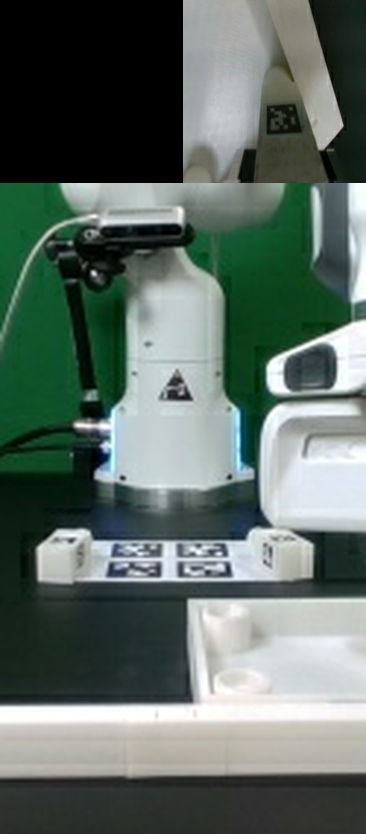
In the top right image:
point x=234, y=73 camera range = 13 centimetres
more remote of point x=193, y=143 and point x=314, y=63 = point x=193, y=143
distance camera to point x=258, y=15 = 12 centimetres
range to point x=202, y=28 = 12 centimetres
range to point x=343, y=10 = 13 centimetres
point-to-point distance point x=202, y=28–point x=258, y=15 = 5 centimetres
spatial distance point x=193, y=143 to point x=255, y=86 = 8 centimetres
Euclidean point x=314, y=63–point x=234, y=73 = 8 centimetres
